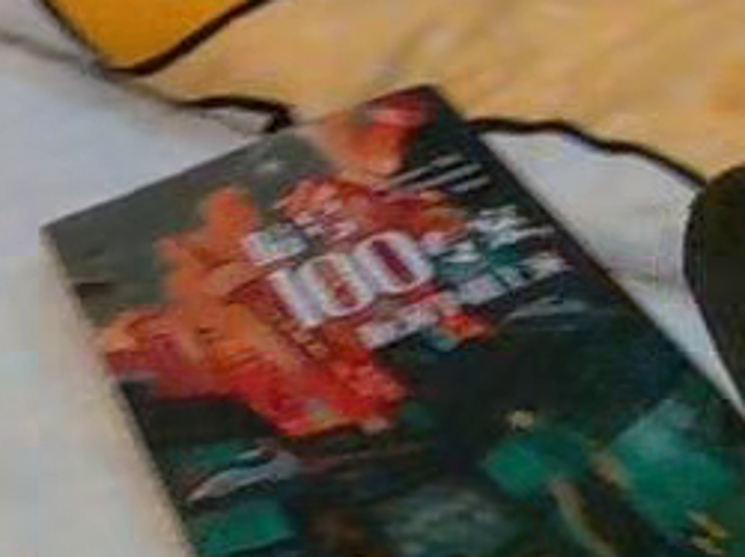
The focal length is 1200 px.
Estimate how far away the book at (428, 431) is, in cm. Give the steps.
Physical size ~ 13.3 cm
Endpoints: (190, 542), (653, 328)
Size in the image = sqrt((653 - 190)**2 + (542 - 328)**2) = 510 px
Distance from the camera = focal length * physical size / size in the image = 1200 * 13.3 / 510 = 31.3 cm
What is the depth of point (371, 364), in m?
0.313
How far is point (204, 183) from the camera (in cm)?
37.4
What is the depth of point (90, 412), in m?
0.320
